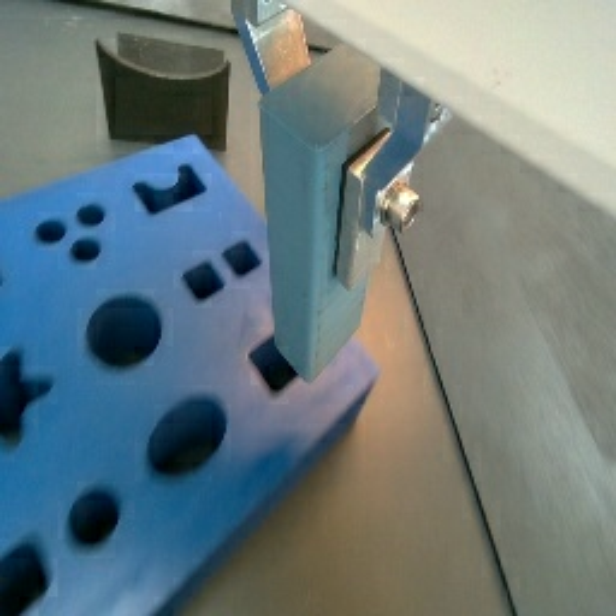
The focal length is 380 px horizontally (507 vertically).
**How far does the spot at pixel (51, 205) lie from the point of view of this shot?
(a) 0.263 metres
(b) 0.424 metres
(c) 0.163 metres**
a

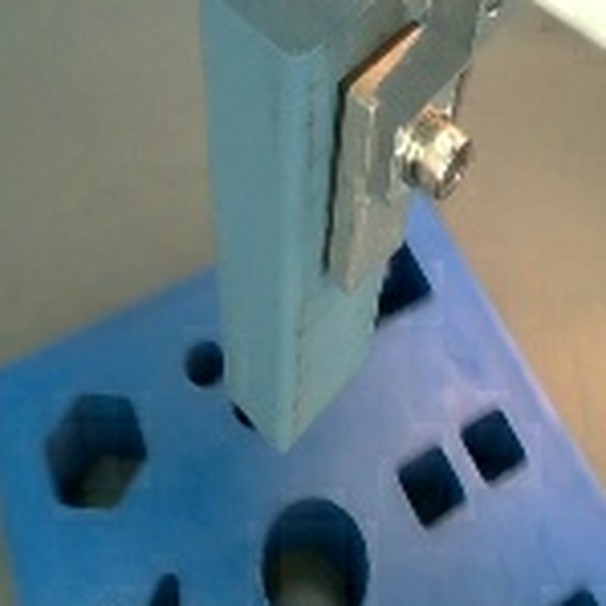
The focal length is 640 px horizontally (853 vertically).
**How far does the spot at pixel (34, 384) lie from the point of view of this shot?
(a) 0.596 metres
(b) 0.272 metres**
b

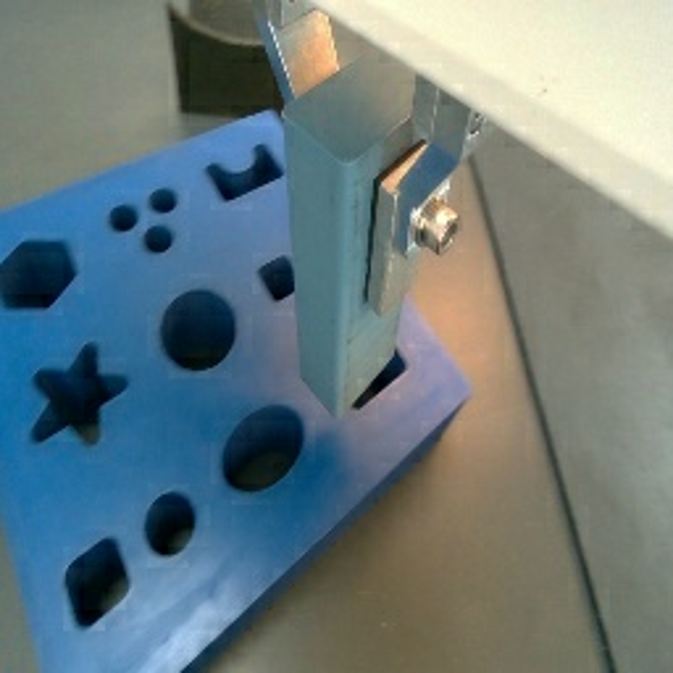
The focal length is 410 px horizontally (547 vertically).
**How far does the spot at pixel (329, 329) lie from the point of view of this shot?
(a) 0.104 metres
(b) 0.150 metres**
b

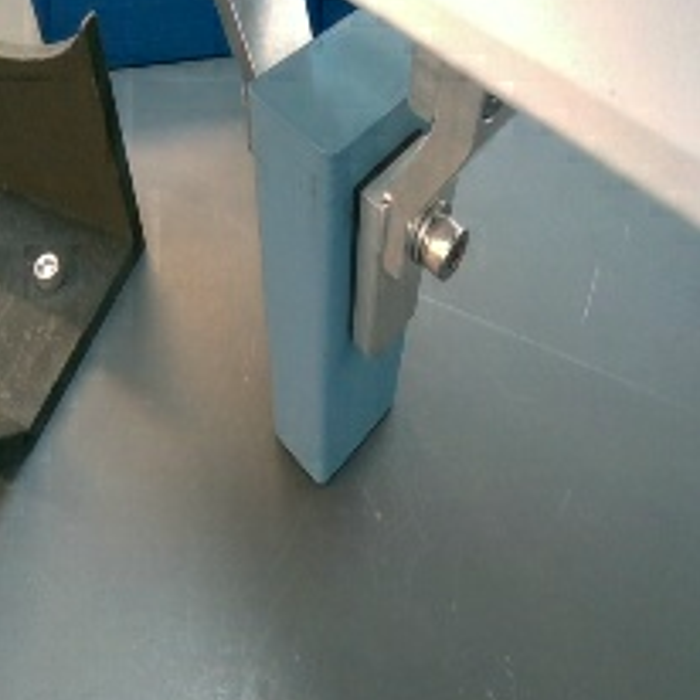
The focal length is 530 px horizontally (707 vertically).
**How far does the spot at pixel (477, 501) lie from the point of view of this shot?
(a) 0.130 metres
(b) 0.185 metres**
b

